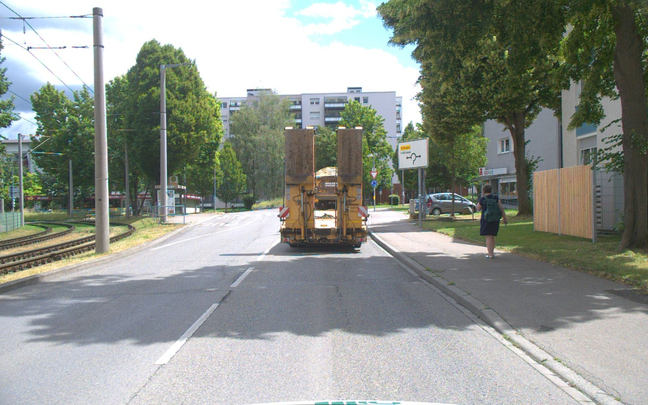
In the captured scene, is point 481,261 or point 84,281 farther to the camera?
point 481,261

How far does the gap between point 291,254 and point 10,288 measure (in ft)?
24.4

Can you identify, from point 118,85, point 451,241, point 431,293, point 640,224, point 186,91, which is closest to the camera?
point 431,293

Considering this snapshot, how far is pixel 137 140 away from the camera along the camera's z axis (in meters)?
45.4

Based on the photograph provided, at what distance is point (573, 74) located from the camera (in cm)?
1349

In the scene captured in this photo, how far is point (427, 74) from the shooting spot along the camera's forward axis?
1118cm

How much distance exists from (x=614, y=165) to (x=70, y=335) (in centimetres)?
1190

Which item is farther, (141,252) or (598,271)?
(141,252)

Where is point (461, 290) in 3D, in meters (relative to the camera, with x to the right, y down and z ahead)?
(2.11, 1.39, 8.69)

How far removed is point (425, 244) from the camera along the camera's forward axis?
55.8 feet

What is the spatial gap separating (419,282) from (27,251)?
1552 cm

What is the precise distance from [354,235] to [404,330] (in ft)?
30.1

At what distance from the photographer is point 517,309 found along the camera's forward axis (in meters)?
7.28

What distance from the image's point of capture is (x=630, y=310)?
22.6 feet

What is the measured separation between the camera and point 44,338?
6065mm

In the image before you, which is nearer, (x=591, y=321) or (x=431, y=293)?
(x=591, y=321)

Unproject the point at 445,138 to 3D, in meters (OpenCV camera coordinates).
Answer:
(6.46, -3.20, 30.30)

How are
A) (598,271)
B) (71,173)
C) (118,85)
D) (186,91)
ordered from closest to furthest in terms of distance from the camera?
(598,271)
(186,91)
(118,85)
(71,173)

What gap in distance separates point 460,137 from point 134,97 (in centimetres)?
2652

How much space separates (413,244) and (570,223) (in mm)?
4571

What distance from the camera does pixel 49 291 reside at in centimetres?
913

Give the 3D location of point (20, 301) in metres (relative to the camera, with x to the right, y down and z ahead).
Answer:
(-4.68, 1.48, 8.26)

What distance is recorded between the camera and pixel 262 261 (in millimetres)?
13934
